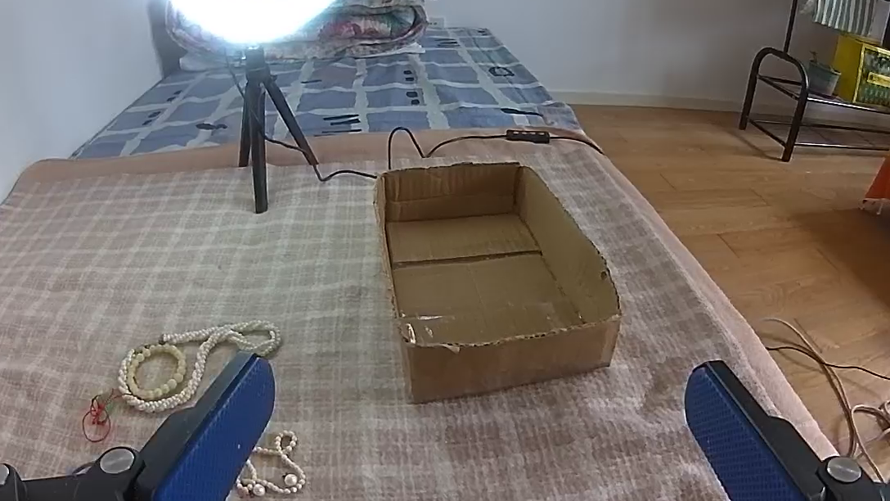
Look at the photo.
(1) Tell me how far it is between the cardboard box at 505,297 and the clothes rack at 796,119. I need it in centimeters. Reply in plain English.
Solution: The actual distance between the cardboard box at 505,297 and the clothes rack at 796,119 is close to 167.3 centimeters.
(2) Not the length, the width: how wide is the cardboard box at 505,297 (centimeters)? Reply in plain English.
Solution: From the image, the width of the cardboard box at 505,297 is estimated at 19.0 centimeters.
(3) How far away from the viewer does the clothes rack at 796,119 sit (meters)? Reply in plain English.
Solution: From the lens, the clothes rack at 796,119 is about 1.582 meters away.
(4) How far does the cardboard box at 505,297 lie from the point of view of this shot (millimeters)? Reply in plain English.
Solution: The distance between the lens and the cardboard box at 505,297 is 458 millimeters.
